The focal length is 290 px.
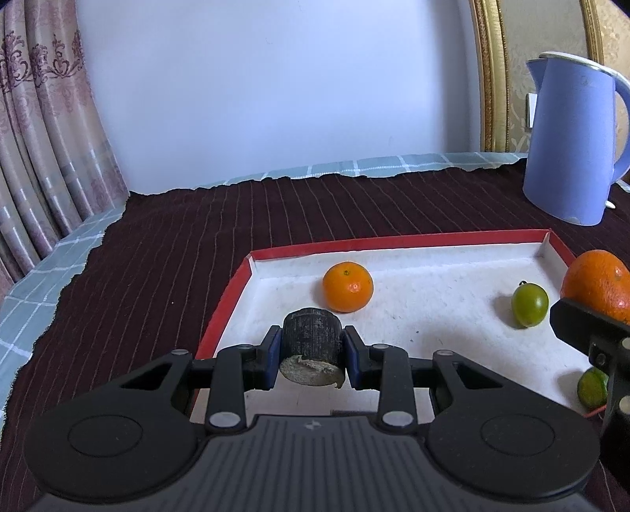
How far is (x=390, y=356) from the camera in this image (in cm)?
9.4

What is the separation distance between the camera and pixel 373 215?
0.36 metres

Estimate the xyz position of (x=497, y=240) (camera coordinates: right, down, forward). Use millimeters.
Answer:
(177, -21, 240)

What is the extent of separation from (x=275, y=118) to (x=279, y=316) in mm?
664

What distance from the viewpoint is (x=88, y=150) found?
31.66 inches

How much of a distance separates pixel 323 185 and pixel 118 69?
2.823 feet

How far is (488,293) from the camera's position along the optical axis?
223 millimetres

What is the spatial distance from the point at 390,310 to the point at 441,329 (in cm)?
4.6

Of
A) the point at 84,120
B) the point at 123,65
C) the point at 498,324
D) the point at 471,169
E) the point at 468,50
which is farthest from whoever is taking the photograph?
the point at 84,120

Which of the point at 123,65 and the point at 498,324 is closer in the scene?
the point at 498,324

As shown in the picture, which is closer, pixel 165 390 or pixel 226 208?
pixel 165 390

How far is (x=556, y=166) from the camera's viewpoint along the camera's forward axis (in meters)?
0.27

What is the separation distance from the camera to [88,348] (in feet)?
0.81

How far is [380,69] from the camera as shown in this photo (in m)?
0.61

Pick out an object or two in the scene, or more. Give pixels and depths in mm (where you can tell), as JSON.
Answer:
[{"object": "red-rimmed white tray", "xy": [394, 243], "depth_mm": 256}, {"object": "blue electric kettle", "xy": [573, 142]}, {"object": "green fruit", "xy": [530, 305], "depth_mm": 174}, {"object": "dark striped tablecloth", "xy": [158, 268], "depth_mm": 348}]

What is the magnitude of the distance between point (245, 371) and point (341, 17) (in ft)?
2.56

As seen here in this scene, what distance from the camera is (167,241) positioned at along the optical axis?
40.4 centimetres

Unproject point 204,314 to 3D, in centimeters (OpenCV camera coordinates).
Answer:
(-10.4, 5.0, 26.7)
